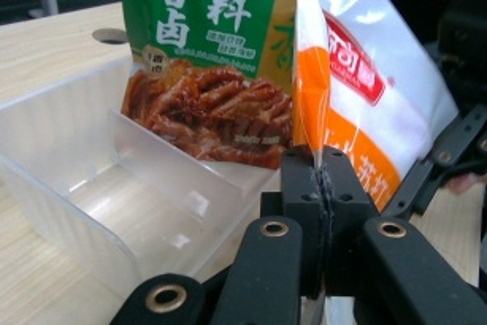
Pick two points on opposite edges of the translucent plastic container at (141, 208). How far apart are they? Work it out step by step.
Real span ≈ 16.6 cm
Edges: (20, 97), (216, 249)
Span in the image = √((216 - 20)² + (249 - 97)²) = 248 px
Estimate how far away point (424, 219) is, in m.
0.356
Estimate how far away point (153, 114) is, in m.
0.281
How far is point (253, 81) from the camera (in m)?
0.274
